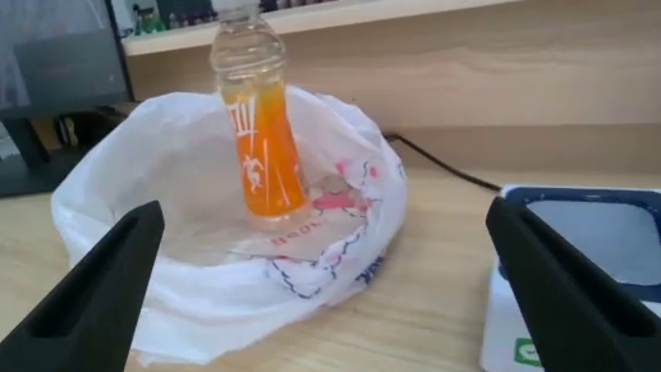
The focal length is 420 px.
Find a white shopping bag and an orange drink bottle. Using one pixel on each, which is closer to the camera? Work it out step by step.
White shopping bag: pixel (184, 301), depth: about 30.2 cm
Orange drink bottle: pixel (261, 141), depth: about 38.2 cm
Depths: 30.2 < 38.2
Closer to the camera: white shopping bag
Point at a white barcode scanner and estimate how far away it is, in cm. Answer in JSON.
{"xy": [619, 240], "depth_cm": 23.2}
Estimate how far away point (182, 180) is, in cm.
45.4
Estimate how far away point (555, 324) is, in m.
0.090
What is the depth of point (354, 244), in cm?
30.6
